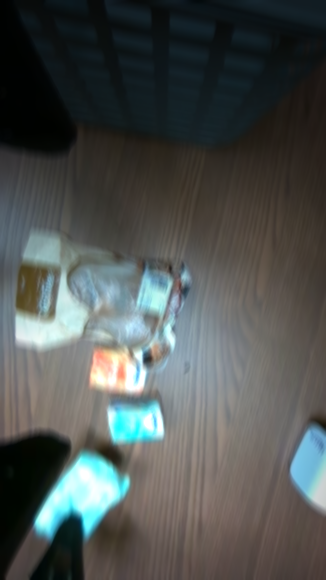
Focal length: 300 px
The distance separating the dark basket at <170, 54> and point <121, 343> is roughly 30.2 centimeters.
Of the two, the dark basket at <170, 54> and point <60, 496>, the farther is point <60, 496>.
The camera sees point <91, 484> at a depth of 36.9 centimeters.
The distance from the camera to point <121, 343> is 38.5 centimeters.
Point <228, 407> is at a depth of 42.5 centimeters.
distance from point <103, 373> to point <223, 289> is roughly 19.8 centimeters
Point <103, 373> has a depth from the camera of 39.0 centimeters.
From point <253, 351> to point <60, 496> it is 31.6 centimeters.
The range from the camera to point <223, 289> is 40.8 centimeters.
